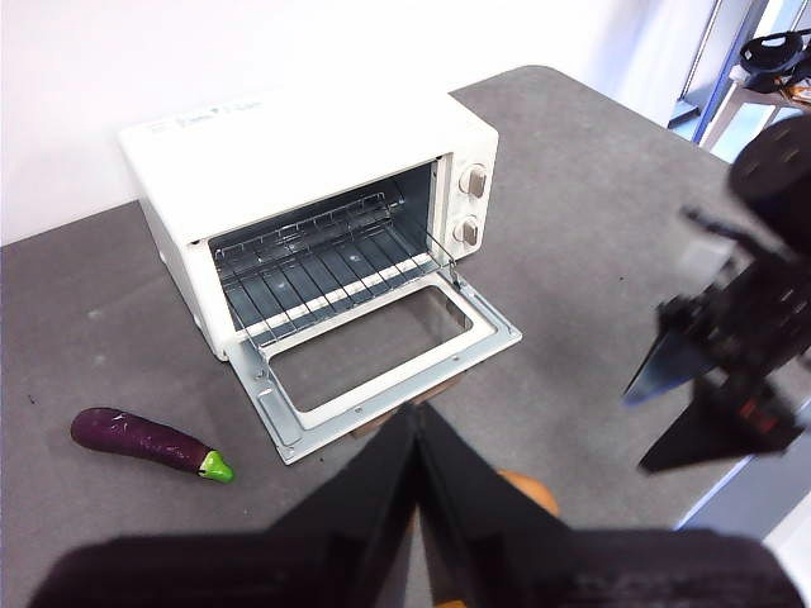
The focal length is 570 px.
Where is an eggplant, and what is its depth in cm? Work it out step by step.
Position in the image: (103, 430)
Endpoints: (72, 421), (222, 459)
Apparent span = √((222 - 72)² + (459 - 421)²) = 155 px
Real span ≈ 15.4 cm
Distance from the camera = focal length × real span / apparent span = 570 × 15.4 / 155 = 56.6 cm
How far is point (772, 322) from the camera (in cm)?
35.4
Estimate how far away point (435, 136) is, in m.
0.614
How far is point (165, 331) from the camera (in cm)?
68.5
